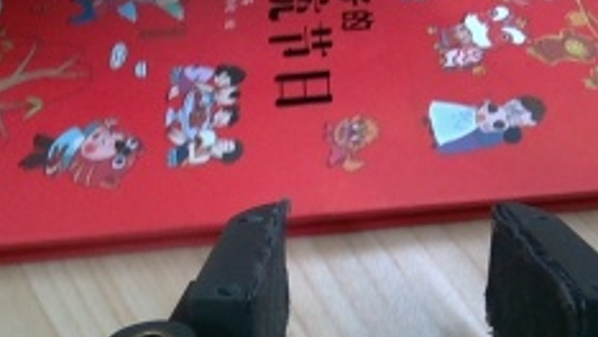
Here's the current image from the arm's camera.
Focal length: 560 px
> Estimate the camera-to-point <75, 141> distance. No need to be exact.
0.15 m.
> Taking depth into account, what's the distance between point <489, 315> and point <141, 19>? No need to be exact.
0.14 m.
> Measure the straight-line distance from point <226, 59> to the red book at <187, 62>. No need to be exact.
0.01 m.
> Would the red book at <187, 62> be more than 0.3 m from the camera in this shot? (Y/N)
N.
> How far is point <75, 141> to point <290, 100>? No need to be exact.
0.06 m.
